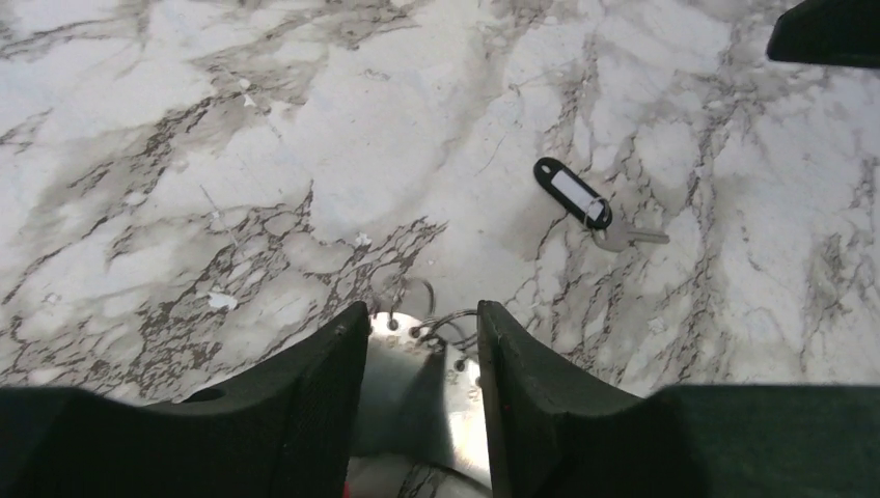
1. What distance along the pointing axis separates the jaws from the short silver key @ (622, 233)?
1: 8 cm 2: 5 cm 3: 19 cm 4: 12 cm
1
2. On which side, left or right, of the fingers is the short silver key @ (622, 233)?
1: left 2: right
2
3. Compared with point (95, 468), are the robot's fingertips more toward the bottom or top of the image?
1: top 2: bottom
1
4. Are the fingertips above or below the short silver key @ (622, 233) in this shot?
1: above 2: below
2
